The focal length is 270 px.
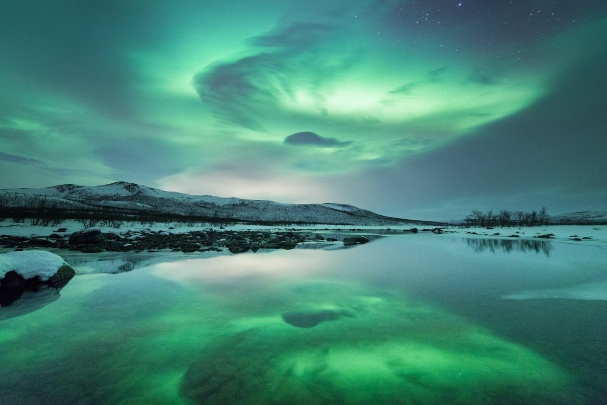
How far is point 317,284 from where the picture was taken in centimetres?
885

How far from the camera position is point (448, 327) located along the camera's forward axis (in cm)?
516

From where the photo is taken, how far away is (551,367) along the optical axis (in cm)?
369

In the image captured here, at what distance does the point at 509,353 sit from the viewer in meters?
4.13

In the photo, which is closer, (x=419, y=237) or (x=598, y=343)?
(x=598, y=343)

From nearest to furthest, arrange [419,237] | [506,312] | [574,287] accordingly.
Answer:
[506,312] < [574,287] < [419,237]

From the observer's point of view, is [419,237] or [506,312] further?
[419,237]

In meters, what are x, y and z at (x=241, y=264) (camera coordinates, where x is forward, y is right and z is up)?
(12.50, -2.93, -2.88)

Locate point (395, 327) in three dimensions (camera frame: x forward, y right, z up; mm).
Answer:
(5250, 1806, -2453)

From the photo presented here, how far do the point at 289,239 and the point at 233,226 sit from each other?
36703mm

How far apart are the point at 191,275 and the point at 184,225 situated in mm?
47611

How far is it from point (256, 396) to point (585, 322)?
6409 millimetres

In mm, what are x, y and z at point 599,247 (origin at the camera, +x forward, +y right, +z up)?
(19500, 21638, -3308)

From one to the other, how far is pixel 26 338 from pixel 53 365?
1.54 metres

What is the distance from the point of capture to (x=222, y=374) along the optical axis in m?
3.59

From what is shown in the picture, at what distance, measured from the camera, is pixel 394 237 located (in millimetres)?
37094

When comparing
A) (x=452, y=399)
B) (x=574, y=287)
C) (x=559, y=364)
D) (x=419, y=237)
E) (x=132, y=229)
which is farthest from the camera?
(x=419, y=237)

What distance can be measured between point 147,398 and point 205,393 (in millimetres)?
656

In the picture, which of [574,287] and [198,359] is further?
[574,287]

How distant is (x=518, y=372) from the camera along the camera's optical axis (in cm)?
363

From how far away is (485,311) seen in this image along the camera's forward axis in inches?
237

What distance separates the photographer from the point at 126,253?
15.3 metres

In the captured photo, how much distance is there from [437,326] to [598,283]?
7.21m
